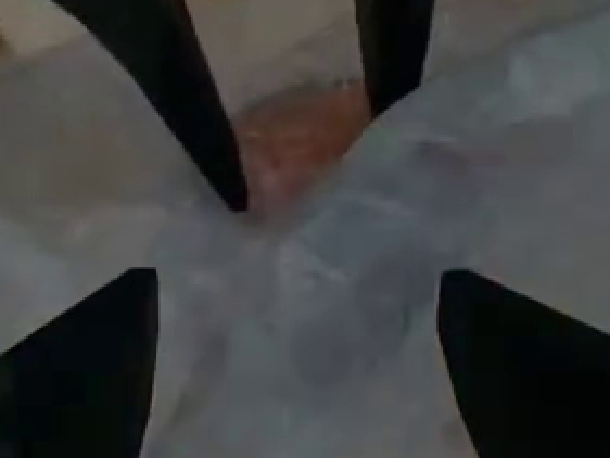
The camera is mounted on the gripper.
Which is more close to camera, the surface at x=515, y=448 or the surface at x=174, y=35?

The surface at x=515, y=448

If I'm looking through this camera, how far away is the surface at x=396, y=61? Measure in cm.

Approximately 13.8 centimetres

The surface at x=493, y=400 is how far from the camera? Measure in cm.

Approximately 9.3 centimetres

Which is closest to the camera between the surface at x=465, y=348 and the surface at x=215, y=137?

The surface at x=465, y=348

How far does the surface at x=172, y=22 lie from the point of view of this shot? Measure in cm.

Approximately 12.8 centimetres

Find the distance between the surface at x=174, y=35 and the surface at x=465, y=348. Measure in cm.

Approximately 7.6 centimetres

